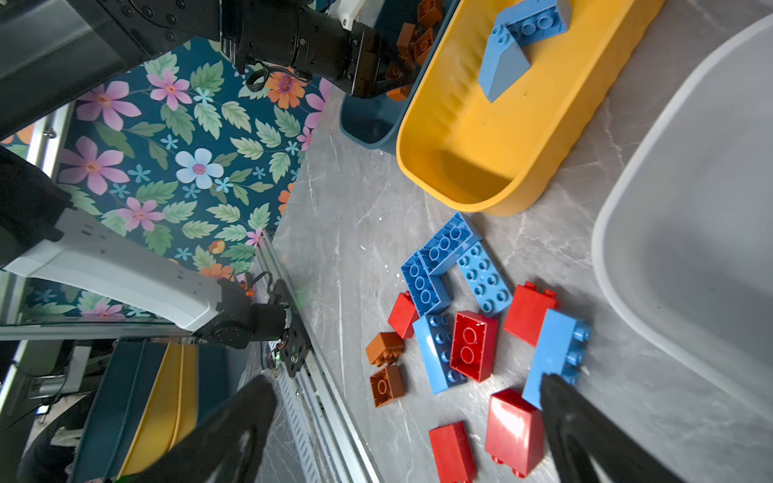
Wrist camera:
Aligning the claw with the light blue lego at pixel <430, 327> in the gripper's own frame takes 1.2 inches right and 4.2 inches down.
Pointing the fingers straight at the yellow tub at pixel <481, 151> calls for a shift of 3.5 inches right and 1.3 inches up.
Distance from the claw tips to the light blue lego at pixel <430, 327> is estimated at 6.9 inches.
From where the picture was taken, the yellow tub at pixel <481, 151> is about 11.6 inches away.
